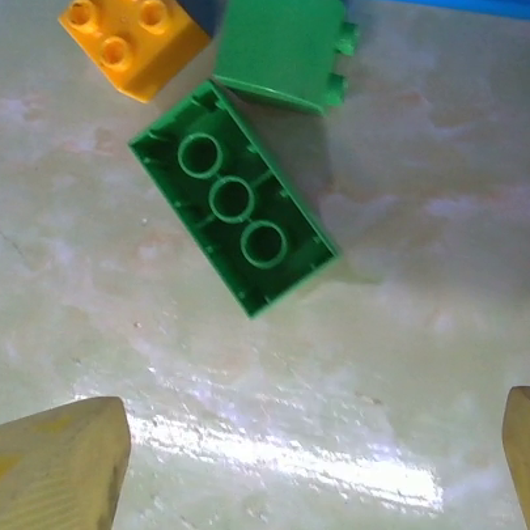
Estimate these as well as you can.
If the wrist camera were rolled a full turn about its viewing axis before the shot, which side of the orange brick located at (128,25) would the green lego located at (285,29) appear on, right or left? right
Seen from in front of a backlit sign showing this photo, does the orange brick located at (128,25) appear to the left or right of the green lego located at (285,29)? left
